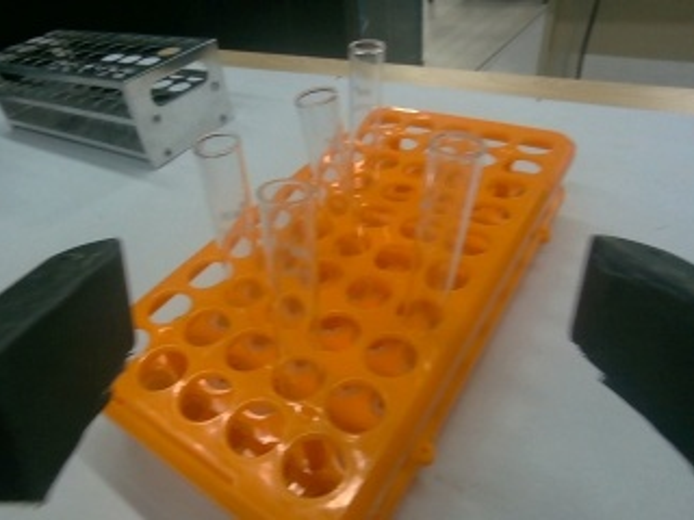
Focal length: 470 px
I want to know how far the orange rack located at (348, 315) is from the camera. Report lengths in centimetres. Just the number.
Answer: 17.7
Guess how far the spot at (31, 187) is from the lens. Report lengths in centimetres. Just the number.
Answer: 38.5
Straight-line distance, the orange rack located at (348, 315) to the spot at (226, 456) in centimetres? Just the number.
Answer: 6.5
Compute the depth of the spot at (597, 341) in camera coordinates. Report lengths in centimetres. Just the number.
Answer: 8.2
